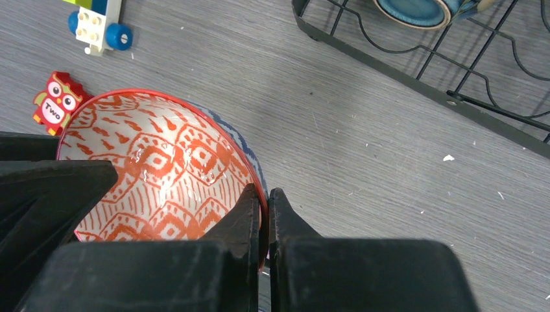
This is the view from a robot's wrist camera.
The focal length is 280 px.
From the look of it, the spot at pixel [353, 116] is 29.4 cm from the camera.
Measured from the camera, the spot at pixel [527, 65] is 25.8 cm away.
Between the spot at pixel [534, 156] and the spot at pixel [203, 138], the one lying at greater depth is the spot at pixel [534, 156].
The 3D distance between the spot at pixel [346, 180] and the spot at pixel [69, 18] comes to 34.7 cm.
